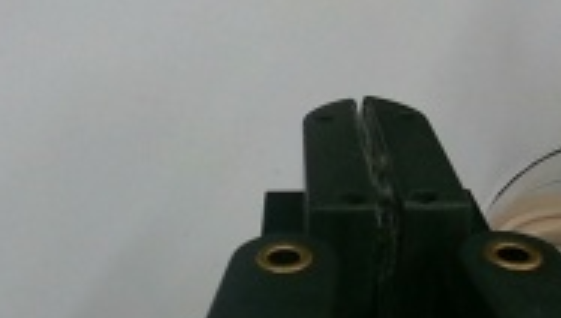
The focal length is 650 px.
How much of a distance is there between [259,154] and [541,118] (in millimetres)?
138

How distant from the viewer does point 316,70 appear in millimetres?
285

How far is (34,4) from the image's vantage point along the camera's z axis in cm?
27.5

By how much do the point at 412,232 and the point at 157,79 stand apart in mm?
197

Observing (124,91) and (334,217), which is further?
(124,91)

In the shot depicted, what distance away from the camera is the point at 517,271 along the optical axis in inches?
2.80

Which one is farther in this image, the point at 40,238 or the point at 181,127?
the point at 181,127

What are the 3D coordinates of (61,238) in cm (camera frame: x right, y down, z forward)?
(-7.0, 2.5, 21.2)

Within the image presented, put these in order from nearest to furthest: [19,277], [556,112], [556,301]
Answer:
[556,301]
[19,277]
[556,112]

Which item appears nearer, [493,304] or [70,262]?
[493,304]

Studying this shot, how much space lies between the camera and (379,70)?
293 millimetres

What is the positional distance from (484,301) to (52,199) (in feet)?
0.593

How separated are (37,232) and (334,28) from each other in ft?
0.537

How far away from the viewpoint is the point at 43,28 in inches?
10.54

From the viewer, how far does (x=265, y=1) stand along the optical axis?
12.10 inches

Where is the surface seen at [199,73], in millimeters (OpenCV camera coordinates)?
(-33, -35, 270)

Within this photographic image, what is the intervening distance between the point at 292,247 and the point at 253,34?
0.223m

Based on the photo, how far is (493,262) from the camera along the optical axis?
7.3 cm

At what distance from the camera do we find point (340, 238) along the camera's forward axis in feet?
0.277

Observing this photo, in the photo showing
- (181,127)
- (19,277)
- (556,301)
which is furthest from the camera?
(181,127)

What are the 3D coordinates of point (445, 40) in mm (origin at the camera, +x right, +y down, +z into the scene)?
(81, -58, 317)

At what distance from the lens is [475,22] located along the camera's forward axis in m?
0.332
